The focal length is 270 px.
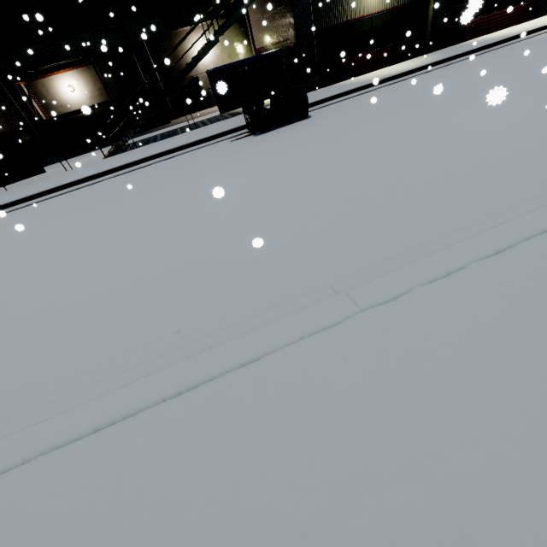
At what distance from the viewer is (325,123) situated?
33.2 feet

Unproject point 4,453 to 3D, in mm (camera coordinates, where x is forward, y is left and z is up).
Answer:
(2500, 2457, -1645)

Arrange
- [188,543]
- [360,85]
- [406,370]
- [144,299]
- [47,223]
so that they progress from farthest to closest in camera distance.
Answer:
[360,85] → [47,223] → [144,299] → [406,370] → [188,543]

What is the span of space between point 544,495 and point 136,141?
20.2 metres

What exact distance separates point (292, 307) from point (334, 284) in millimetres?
631

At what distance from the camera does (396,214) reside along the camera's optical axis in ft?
14.9

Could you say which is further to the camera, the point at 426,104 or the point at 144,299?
the point at 426,104

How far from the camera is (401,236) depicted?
409 centimetres

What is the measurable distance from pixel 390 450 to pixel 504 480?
2.10 feet

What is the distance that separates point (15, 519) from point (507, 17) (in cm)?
2791

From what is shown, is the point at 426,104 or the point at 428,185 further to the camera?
the point at 426,104

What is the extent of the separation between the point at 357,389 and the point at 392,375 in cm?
32

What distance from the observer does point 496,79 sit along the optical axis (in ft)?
30.9

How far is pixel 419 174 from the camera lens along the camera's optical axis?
17.9ft

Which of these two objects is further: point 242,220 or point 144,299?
point 242,220

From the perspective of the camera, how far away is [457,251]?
10.4 feet

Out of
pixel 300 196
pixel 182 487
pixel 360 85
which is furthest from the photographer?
pixel 360 85

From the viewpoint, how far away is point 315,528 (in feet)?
5.55

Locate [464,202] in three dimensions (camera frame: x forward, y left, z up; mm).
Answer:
(4371, -3053, 1141)

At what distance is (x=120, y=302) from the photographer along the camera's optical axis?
4.40 meters

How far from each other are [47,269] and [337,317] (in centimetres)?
646

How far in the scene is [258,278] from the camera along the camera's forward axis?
13.4 ft

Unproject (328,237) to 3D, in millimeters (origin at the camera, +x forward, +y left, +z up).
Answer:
(4496, -906, 597)
